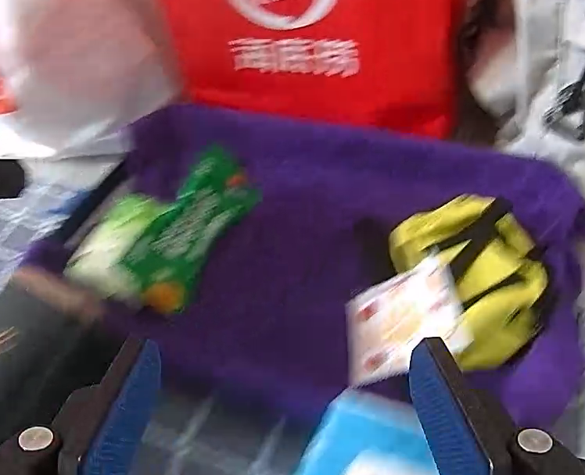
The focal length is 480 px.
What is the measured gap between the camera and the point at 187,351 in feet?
0.797

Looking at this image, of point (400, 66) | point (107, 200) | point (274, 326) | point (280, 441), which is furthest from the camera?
point (107, 200)

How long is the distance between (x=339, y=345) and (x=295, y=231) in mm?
96

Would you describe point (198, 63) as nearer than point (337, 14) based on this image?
No

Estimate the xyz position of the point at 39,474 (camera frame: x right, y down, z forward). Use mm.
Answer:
(-41, 40, 65)

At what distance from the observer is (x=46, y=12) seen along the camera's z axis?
0.317 meters

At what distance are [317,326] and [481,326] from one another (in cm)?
9.7

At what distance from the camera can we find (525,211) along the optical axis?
300 millimetres

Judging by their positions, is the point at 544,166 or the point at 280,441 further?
the point at 544,166

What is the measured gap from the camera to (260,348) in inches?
10.90

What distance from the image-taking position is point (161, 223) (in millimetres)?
312

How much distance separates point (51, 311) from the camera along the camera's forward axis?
23.9cm

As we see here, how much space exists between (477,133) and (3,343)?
0.370 metres

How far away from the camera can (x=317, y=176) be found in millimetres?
369

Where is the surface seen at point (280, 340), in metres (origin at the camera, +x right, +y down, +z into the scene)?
(-0.007, 0.060, 0.279)

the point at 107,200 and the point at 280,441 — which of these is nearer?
the point at 280,441

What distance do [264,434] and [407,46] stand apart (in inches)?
10.13

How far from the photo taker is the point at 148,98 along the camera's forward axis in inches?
16.29

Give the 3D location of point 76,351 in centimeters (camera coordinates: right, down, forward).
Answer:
(-11.5, 6.2, 23.4)

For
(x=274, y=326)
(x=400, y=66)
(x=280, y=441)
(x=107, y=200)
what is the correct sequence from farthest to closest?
(x=107, y=200) → (x=400, y=66) → (x=274, y=326) → (x=280, y=441)

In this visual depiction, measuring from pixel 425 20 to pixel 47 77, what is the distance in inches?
11.65

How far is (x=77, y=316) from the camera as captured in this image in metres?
0.238

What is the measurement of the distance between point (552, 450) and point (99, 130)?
1.377 feet
